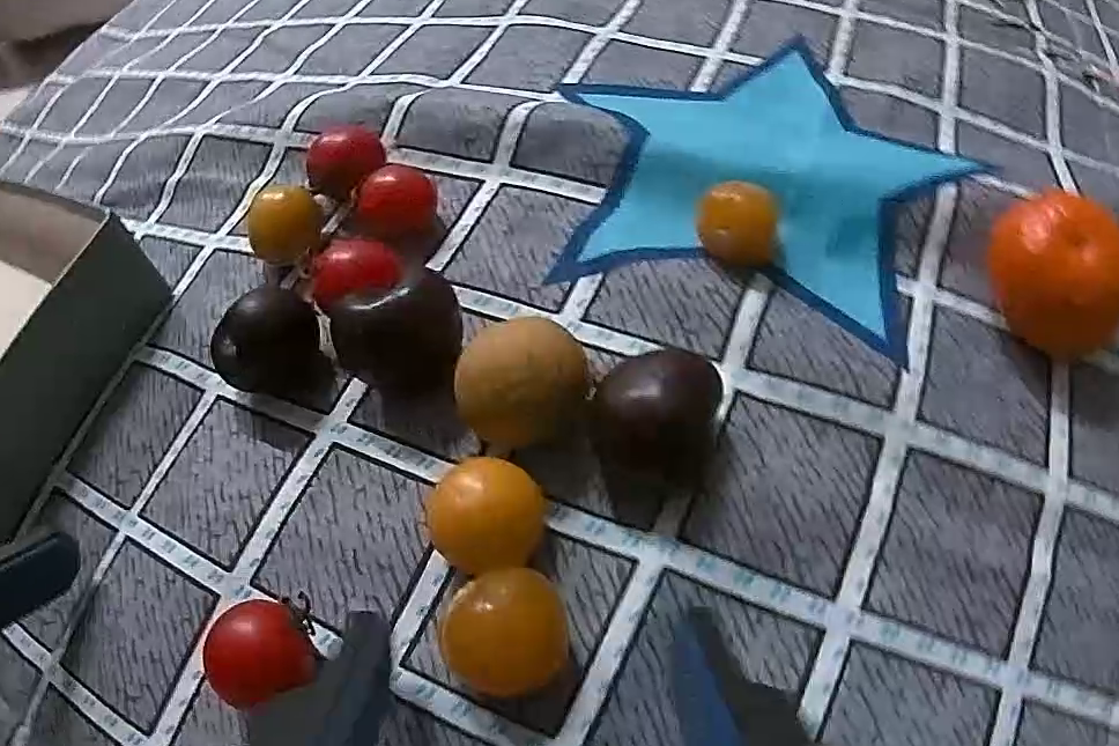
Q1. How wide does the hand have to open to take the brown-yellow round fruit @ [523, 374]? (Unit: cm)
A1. Best guess: 2.6cm.

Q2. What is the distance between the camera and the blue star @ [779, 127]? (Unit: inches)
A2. Roughly 7.1in from the viewpoint.

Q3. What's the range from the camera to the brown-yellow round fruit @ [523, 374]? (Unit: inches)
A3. Roughly 5.3in.

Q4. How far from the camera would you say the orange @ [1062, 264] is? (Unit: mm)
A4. Looks like 117mm.

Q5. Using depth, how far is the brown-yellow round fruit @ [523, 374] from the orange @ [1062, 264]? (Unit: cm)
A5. 12.0cm

